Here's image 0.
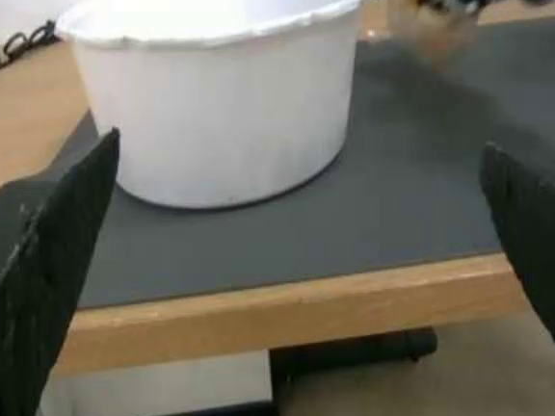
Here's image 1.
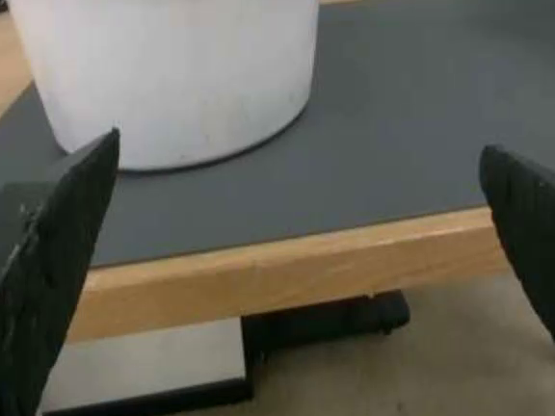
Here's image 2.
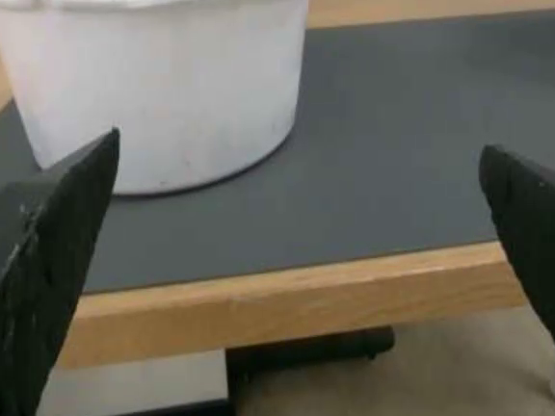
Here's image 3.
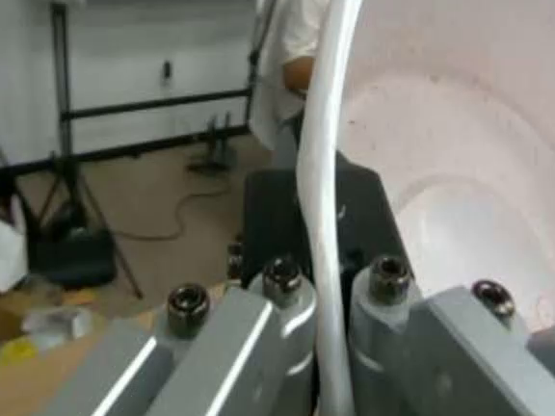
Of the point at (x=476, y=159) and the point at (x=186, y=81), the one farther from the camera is the point at (x=186, y=81).
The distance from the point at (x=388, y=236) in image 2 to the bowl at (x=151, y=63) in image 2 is 147 mm.
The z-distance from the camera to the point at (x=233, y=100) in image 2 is 281 mm.
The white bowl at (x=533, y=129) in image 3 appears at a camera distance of 232 mm.
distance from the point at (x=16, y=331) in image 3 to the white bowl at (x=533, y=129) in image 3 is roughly 1741 mm
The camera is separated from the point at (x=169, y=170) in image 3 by 3047 mm.
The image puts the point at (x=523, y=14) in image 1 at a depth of 496 mm.
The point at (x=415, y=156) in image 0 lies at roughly 364 mm from the camera.
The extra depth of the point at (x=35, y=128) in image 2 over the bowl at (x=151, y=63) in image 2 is 39 mm.
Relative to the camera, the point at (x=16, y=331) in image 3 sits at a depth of 1598 mm.
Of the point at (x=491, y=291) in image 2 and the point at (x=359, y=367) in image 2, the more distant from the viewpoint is the point at (x=359, y=367) in image 2.
